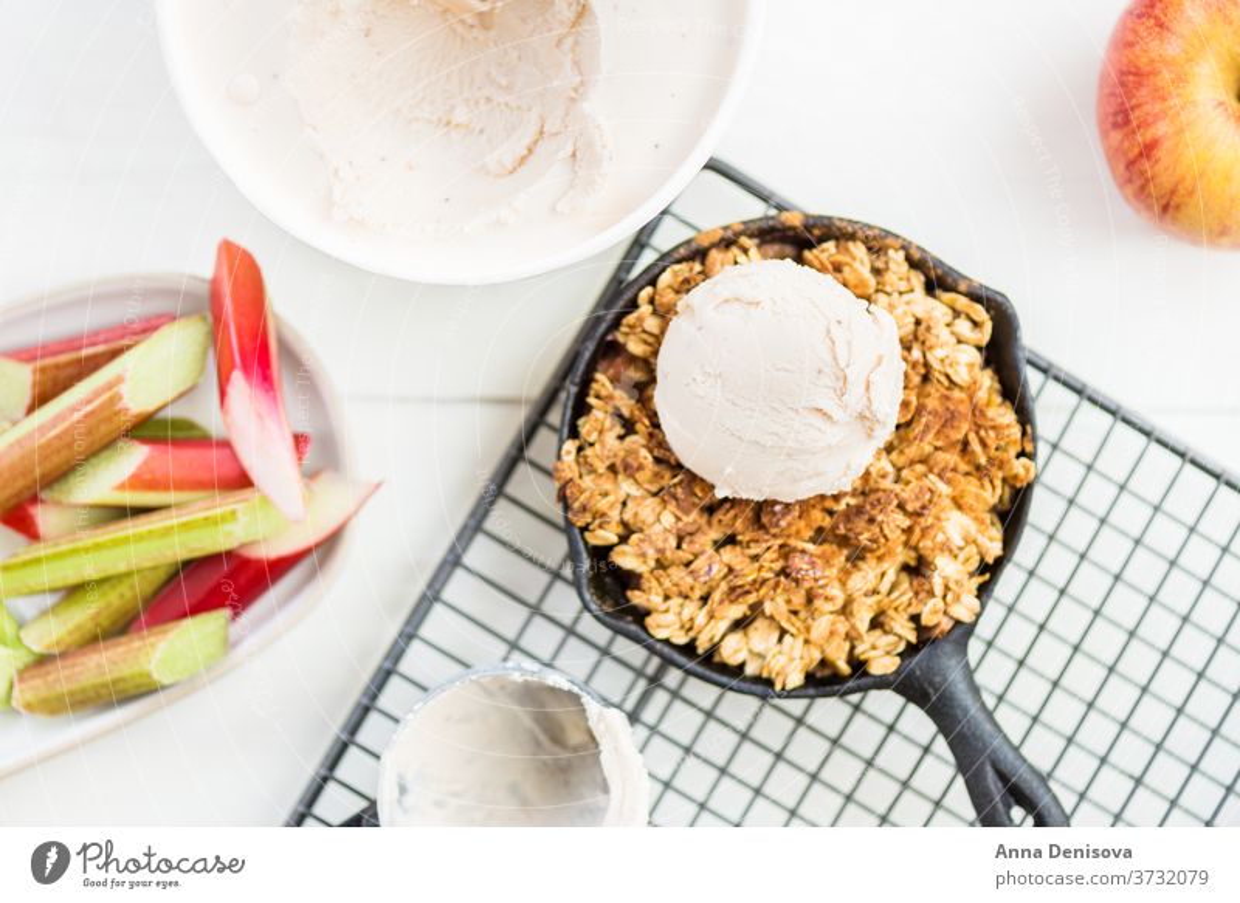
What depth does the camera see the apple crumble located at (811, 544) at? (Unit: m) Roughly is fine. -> 0.48 m or so.
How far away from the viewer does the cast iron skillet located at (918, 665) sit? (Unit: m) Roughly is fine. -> Estimated at 0.48 m.
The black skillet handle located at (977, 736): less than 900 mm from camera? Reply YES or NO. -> YES
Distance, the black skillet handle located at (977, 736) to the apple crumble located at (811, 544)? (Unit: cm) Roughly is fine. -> Best guess: 7 cm.
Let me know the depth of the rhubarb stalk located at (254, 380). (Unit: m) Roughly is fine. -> About 0.51 m from the camera.
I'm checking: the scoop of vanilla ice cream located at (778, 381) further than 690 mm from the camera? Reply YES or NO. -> NO
